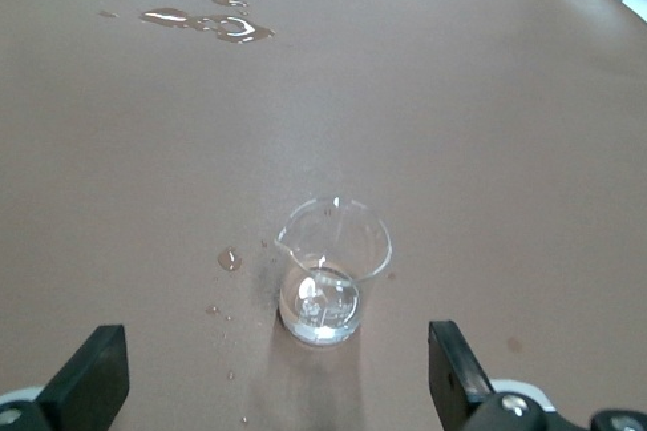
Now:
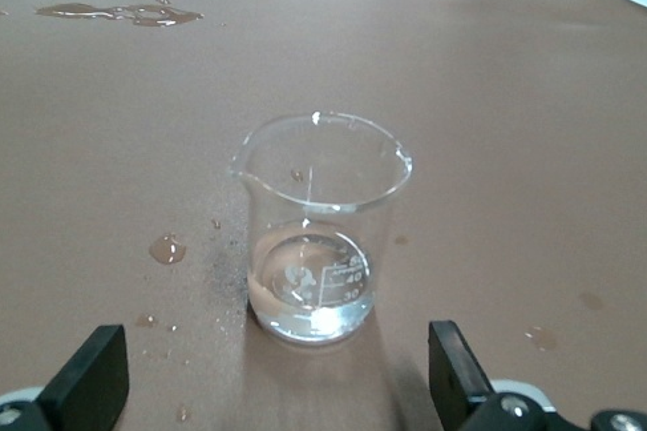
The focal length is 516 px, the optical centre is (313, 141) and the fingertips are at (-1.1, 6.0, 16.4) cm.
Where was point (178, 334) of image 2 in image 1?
[232, 322]
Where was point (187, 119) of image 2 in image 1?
[252, 146]
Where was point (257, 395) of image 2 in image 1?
[275, 371]
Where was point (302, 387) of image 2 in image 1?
[303, 371]
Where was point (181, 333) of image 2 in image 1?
[233, 322]
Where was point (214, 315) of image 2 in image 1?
[255, 313]
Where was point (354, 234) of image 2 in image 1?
[352, 280]
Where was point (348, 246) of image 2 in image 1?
[345, 289]
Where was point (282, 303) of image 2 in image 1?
[298, 317]
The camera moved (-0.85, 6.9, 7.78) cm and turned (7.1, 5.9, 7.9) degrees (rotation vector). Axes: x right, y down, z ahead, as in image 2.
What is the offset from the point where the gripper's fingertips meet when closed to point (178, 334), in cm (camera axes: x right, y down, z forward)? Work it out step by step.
Match in image 1: (232, 322)
Lens distortion: small
Without the rotation = (232, 322) rotated by (-7.1, -5.9, -7.9) degrees = (203, 416)
Shift in y = 416 - 334 = 82 px
Pixels from centre = 416 - 141 = 275 px
Depth = (focal length * move down - pixels from centre * move ahead) / shift = (516 * 6.9 - 275 * 7.78) / 82 = (3560.4 - 2139.5) / 82 = 1420.9 / 82 = 17.3 cm
Right of the camera = (x - centre x) * depth / focal length = (178 - 313) * 17.3 / 516 = -4.5 cm
Down from the camera = (y - centre y) * depth / focal length = (334 - 141) * 17.3 / 516 = 6.5 cm
From the fingertips = (right, down, depth) - fingertips = (-4.5, 6.5, 17.3) - (-1.1, 6.0, 16.4) = (-3.4, 0.5, 0.9) cm
Would the fingertips close on that exact spot? maybe
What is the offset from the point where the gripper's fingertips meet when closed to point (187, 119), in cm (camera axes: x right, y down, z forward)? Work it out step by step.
Match in image 1: (252, 146)
Lens distortion: small
Without the rotation = (252, 146) rotated by (-7.1, -5.9, -7.9) degrees = (202, 223)
Shift in y = 223 - 119 = 104 px
Pixels from centre = 223 - 141 = 82 px
Depth = (focal length * move down - pixels from centre * move ahead) / shift = (516 * 6.9 - 82 * 7.78) / 104 = (3560.4 - 637.96) / 104 = 2922.44 / 104 = 28.1 cm
Right of the camera = (x - centre x) * depth / focal length = (187 - 313) * 28.1 / 516 = -6.9 cm
Down from the camera = (y - centre y) * depth / focal length = (119 - 141) * 28.1 / 516 = -1.2 cm
From the fingertips = (right, down, depth) - fingertips = (-6.9, -1.2, 28.1) - (-1.1, 6.0, 16.4) = (-5.8, -7.2, 11.7) cm
Would the fingertips close on that exact spot? no
